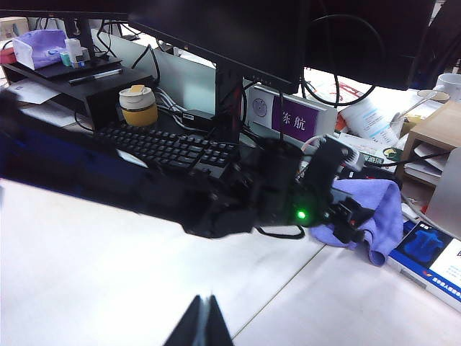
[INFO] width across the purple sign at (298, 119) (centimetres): 7.3
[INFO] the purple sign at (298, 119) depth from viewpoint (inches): 26.7
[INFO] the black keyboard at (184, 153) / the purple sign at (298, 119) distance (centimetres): 25.2
